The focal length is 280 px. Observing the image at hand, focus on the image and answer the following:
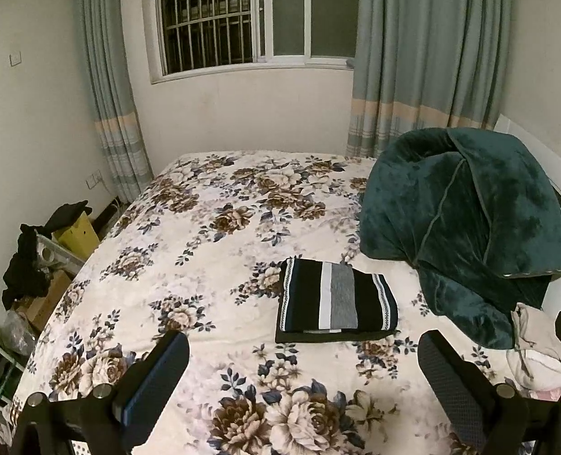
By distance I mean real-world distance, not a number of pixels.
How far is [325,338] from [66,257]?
5.244ft

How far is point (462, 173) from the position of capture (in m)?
0.83

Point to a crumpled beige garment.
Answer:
(536,346)

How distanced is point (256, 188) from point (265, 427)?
0.99 metres

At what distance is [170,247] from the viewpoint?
1013 mm

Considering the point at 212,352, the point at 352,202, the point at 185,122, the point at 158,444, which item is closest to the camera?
the point at 158,444

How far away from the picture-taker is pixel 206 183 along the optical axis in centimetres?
135.8

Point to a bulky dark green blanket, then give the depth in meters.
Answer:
(464, 223), 0.785 meters

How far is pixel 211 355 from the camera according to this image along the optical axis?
0.67 metres

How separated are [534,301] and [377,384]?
678 mm

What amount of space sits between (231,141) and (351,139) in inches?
30.70

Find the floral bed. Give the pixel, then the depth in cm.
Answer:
(218,232), 106.2 cm

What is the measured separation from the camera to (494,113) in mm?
1184

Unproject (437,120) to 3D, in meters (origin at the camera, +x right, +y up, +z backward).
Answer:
(0.906, 0.654, -1.377)

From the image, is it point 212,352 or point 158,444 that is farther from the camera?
point 212,352

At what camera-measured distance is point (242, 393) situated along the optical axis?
590 millimetres

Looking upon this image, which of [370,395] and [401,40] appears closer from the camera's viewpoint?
[370,395]

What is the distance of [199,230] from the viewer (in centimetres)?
107.9

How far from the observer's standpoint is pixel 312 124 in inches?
64.69

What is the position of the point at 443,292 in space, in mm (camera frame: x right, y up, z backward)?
(499, -196, -737)
